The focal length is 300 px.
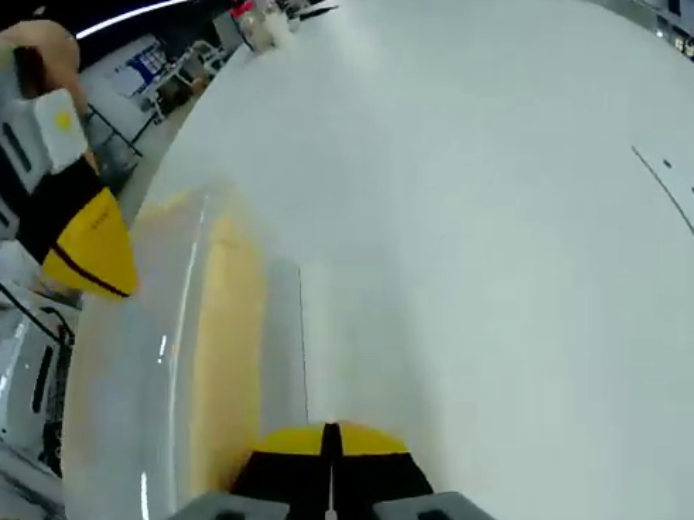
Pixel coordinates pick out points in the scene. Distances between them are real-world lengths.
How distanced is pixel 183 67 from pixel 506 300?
468.4 centimetres

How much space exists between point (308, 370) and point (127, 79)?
574.0 cm

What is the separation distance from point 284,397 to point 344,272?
0.079 meters

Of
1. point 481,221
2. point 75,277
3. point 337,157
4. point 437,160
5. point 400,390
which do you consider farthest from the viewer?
point 337,157

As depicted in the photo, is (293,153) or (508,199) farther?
(293,153)

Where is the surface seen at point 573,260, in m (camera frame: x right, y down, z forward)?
(0.121, -0.004, 0.125)

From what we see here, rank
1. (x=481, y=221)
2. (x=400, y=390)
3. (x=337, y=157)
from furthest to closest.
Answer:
(x=337, y=157) > (x=481, y=221) > (x=400, y=390)

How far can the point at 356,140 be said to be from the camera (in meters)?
0.242

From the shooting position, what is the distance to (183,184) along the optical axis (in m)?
0.347

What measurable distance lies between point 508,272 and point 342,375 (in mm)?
100

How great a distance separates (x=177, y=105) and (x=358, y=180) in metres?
4.830

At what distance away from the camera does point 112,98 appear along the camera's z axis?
10.315 ft

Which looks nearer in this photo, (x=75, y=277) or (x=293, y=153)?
(x=75, y=277)

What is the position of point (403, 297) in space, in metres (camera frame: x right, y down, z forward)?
(0.029, 0.019, 0.152)

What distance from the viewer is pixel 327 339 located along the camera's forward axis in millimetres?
155

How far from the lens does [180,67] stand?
2998mm

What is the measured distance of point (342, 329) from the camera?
0.507 feet

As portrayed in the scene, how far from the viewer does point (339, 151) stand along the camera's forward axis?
241mm

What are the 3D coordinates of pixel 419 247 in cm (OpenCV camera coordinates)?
(4.0, -0.7, 16.4)

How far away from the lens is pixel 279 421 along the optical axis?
13.8cm

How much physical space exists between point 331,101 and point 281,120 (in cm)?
6.3

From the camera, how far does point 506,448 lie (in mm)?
95
